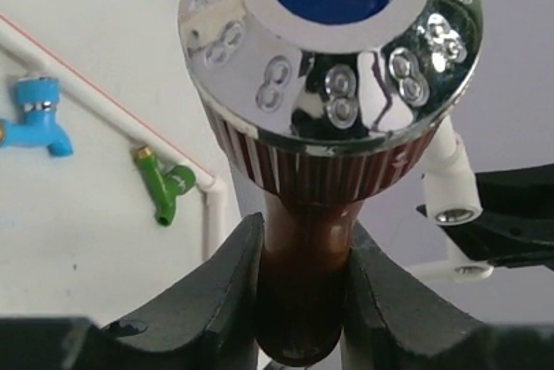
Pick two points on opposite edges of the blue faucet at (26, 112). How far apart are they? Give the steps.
True span ~ 6.7 cm
Edges: (22, 146), (32, 78)
Span in the image = sqrt((32 - 22)**2 + (146 - 78)**2) = 69 px
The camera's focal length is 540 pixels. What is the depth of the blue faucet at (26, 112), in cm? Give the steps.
Depth = focal length * true span / span in the image = 540 * 6.7 / 69 = 52.4 cm
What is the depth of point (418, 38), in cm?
7.6
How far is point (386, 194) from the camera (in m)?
0.943
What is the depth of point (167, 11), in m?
0.870
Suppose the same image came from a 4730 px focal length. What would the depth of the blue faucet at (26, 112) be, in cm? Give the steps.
Depth = focal length * true span / span in the image = 4730 * 6.7 / 69 = 459.3 cm
